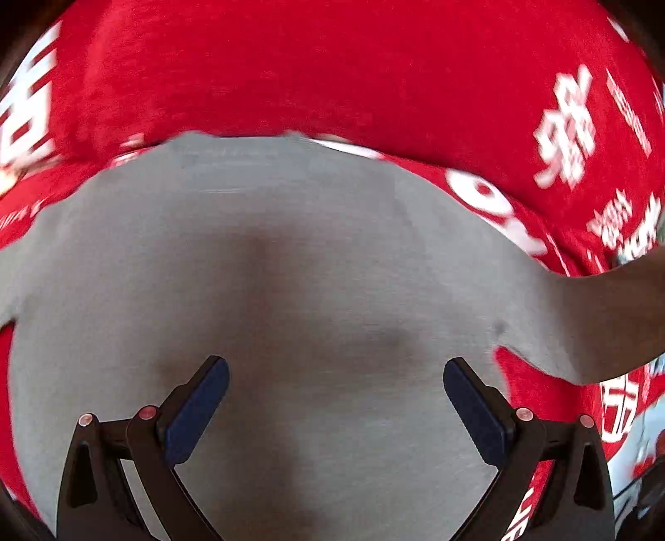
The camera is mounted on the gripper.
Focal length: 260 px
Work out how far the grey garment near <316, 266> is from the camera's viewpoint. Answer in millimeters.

About 173 mm.

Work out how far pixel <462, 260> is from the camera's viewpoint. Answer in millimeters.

About 204 mm.

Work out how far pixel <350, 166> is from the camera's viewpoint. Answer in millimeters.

About 245 mm.

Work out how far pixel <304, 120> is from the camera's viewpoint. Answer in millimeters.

About 228 mm.

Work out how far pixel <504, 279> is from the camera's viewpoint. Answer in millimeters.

About 206 mm.

